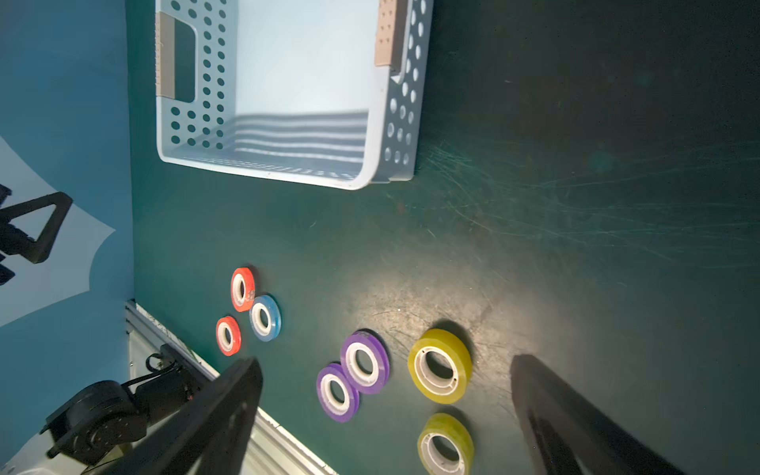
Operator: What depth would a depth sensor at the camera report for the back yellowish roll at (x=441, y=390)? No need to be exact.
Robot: 22 cm
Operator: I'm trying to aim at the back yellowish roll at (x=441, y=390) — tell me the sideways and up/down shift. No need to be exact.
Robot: 5 cm to the right; 12 cm down
